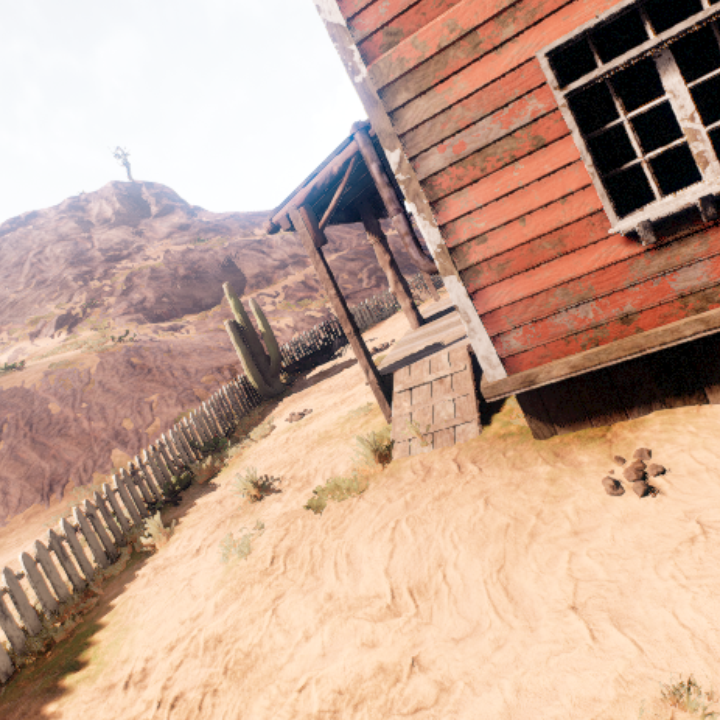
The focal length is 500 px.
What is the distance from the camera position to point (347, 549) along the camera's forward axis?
4.53 meters

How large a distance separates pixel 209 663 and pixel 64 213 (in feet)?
161

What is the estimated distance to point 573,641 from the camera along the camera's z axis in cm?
304

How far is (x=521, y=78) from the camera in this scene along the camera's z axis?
3.88 metres

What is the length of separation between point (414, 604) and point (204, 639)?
6.21 ft

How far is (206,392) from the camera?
14.9 metres

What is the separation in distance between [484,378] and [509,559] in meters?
1.62

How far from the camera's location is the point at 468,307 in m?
4.49

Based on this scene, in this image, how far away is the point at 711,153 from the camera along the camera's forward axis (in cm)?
376

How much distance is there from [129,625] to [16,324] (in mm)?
27861

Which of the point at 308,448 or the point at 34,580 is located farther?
the point at 308,448

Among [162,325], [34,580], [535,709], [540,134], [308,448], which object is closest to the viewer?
[535,709]

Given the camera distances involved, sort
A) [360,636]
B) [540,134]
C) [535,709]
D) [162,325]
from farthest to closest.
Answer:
1. [162,325]
2. [540,134]
3. [360,636]
4. [535,709]

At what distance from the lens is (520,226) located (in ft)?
13.8

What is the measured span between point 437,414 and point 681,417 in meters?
2.39

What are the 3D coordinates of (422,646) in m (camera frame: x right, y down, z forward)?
(0.38, 1.85, 3.48)

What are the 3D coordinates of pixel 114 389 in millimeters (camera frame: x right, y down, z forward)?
(-7743, 905, 15001)

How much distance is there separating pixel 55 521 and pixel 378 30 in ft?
37.3

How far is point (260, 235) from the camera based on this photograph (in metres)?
35.0

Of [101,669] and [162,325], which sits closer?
[101,669]

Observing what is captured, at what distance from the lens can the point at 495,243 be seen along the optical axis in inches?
169

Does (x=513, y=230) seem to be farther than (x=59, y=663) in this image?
No

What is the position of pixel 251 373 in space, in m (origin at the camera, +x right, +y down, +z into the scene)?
(-2.88, 0.33, 12.82)
